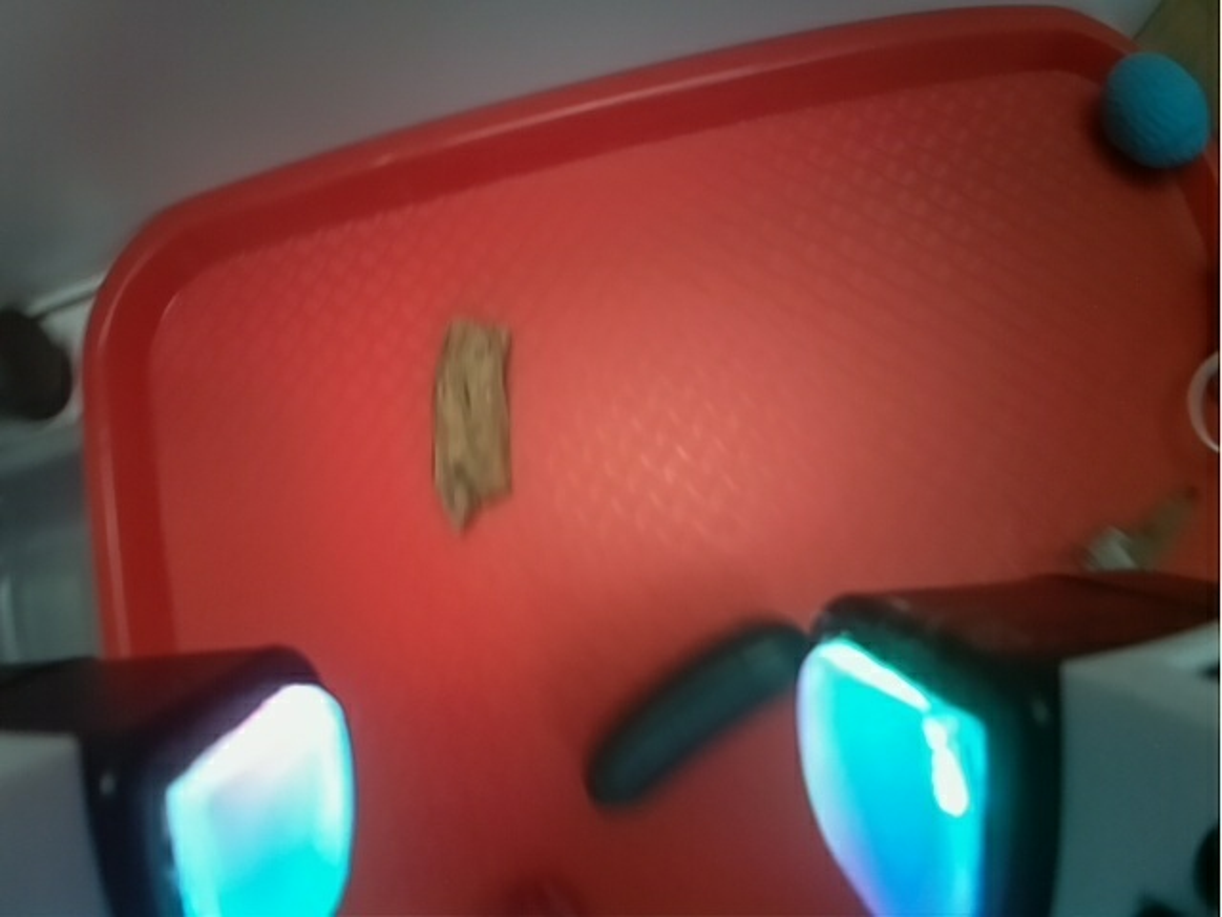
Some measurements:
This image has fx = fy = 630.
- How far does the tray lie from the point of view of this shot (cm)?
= 21.1
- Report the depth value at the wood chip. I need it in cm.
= 19.2
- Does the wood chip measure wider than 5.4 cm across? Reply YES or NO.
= NO
